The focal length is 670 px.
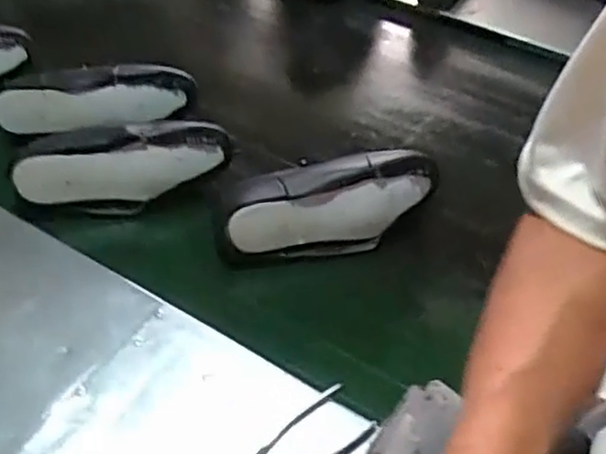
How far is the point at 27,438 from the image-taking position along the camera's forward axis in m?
0.62

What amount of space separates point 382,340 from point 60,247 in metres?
0.38

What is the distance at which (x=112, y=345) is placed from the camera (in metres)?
0.68

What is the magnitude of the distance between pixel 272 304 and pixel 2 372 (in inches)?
11.14

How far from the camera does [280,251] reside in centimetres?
79.6

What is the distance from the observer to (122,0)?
122.1 centimetres

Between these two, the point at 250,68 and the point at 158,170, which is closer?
the point at 158,170

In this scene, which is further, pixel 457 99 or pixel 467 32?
pixel 467 32

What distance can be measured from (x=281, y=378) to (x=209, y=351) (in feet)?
0.26

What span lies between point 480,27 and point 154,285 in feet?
2.46

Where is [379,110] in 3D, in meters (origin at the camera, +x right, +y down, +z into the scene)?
(0.118, -0.180, 1.037)

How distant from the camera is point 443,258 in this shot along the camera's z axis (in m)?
0.81

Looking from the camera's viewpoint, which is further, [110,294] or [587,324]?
[110,294]

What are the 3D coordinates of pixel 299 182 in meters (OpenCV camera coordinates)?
(-0.004, -0.052, 0.785)

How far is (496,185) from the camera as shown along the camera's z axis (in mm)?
914

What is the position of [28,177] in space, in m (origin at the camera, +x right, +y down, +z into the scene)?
(-0.331, -0.060, 0.817)

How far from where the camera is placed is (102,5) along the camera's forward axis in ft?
4.15

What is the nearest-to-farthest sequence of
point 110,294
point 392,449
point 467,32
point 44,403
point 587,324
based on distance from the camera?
point 587,324, point 392,449, point 44,403, point 110,294, point 467,32

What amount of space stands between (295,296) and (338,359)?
9.8 cm

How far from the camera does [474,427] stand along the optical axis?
0.32 metres

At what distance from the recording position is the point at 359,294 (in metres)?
0.78

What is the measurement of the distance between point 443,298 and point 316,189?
7.59 inches

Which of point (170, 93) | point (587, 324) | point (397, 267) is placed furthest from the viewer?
point (170, 93)
